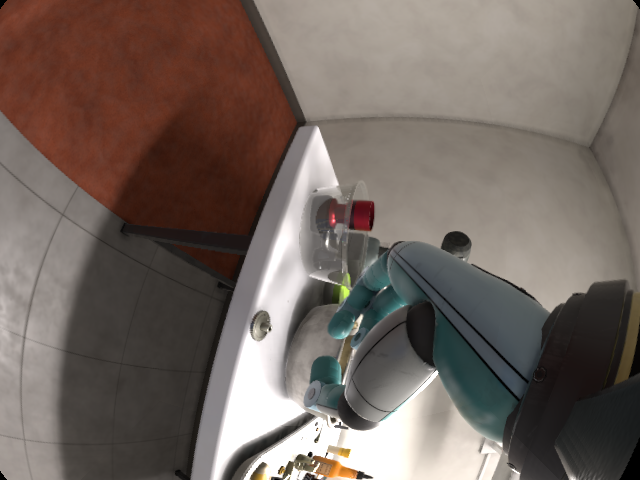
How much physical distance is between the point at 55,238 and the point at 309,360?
0.79m

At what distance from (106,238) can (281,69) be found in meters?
1.45

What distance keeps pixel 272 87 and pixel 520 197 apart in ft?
5.49

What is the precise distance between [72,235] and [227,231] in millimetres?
773

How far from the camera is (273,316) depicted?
0.23 meters

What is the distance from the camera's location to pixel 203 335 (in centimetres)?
102.0

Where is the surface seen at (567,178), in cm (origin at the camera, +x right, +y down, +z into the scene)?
(159.3, -39.6, 89.4)

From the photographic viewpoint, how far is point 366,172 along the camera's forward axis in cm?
132.0

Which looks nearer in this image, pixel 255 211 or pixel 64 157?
pixel 64 157

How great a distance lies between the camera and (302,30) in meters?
1.03

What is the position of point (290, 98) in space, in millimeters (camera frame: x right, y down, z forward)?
(-218, -1046, 1536)

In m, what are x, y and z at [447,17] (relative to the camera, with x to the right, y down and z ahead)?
(0.682, -1.191, 0.737)

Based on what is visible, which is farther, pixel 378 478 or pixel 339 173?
pixel 339 173

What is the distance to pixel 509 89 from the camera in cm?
95.3

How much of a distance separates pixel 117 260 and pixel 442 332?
91.5 cm

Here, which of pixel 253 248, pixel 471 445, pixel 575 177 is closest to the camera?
pixel 253 248

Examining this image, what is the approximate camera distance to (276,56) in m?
1.22

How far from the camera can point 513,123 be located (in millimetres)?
1150

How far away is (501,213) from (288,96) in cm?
158.3

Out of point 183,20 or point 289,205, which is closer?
point 289,205

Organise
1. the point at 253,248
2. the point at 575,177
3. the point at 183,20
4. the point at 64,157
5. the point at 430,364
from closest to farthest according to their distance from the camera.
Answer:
the point at 430,364 → the point at 253,248 → the point at 64,157 → the point at 183,20 → the point at 575,177

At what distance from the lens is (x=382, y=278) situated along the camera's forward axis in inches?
6.28

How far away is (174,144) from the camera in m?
0.78
